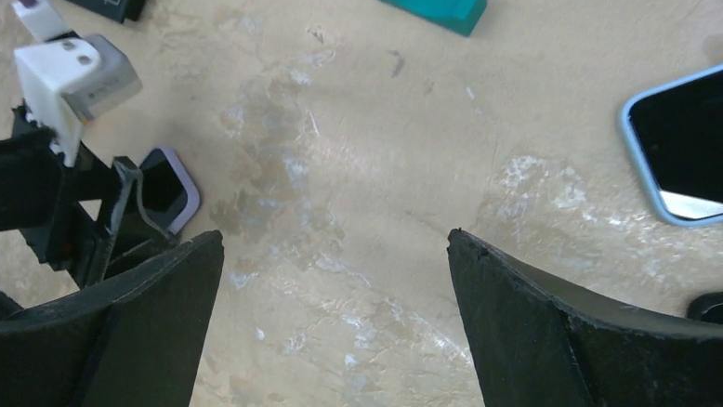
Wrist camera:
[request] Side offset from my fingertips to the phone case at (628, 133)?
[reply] 0.161 metres to the right.
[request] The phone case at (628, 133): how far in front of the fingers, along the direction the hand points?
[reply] Around 0.089 metres.
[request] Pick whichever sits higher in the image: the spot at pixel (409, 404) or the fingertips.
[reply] The fingertips.
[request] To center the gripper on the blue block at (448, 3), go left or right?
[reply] Right.
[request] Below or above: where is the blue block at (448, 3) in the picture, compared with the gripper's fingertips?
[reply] Above.
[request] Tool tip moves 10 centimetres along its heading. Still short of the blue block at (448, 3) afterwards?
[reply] Yes.
